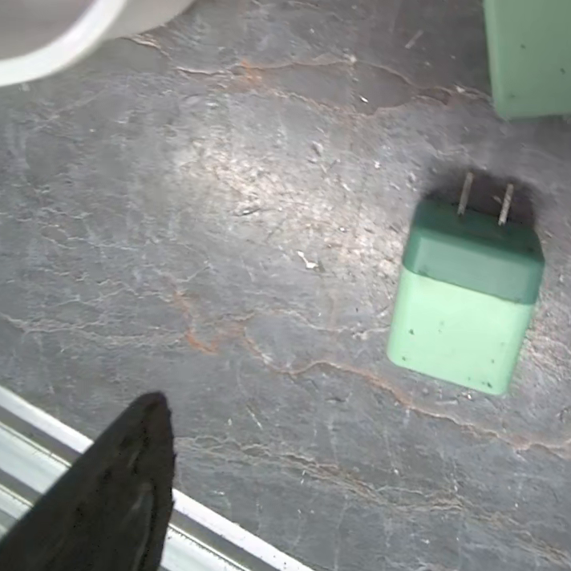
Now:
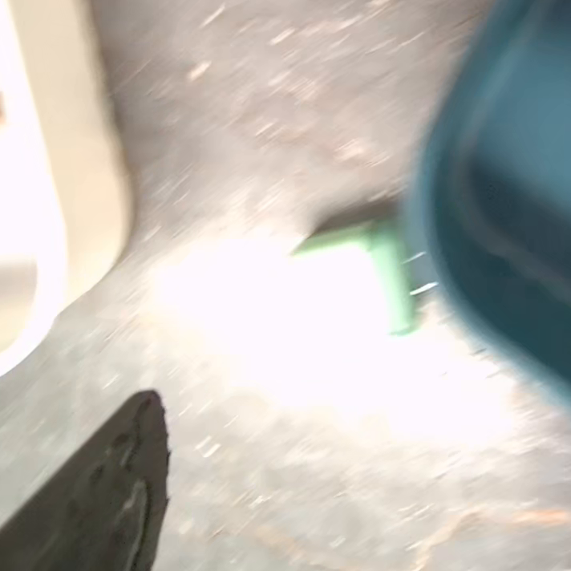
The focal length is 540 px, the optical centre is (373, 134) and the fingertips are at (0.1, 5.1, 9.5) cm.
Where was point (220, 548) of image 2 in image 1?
[313, 386]
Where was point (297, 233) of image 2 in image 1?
out of view
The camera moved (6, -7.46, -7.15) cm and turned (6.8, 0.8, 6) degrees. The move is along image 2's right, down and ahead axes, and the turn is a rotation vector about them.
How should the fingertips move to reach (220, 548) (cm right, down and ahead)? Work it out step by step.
In image 1: (313, 386)
Lens distortion: small
Without the rotation = (313, 386) rotated by (-6.8, -0.8, -6) degrees = (333, 475)
Parallax in x = 333 − 220 = 113 px
Pixels from centre = 333 − 373 = -40 px
Depth = (focal length × move right − pixels from centre × move ahead) ÷ parallax = (540 × 6 − (-40) × (-7.15)) ÷ 113 = (3240 − 286) ÷ 113 = 2954 ÷ 113 = 26.1 cm
Right of the camera ≈ -7.4 cm
Down from the camera ≈ 18.7 cm
Offset = (right, down, depth) − fingertips = (-7.4, 18.7, 26.1) − (0.1, 5.1, 9.5) = (-7.5, 13.6, 16.6) cm
Between the fingers? no
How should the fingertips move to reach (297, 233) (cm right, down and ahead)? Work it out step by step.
In image 1: out of view, so can't triangulate
Depth by eye ≈ 24.9 cm
Right of the camera ≈ -3.5 cm
Down from the camera ≈ 4.3 cm
Offset = (right, down, depth) − fingertips = (-3.5, 4.3, 24.9) − (0.1, 5.1, 9.5) = (-3.6, -0.8, 15.4) cm
Between the fingers? no
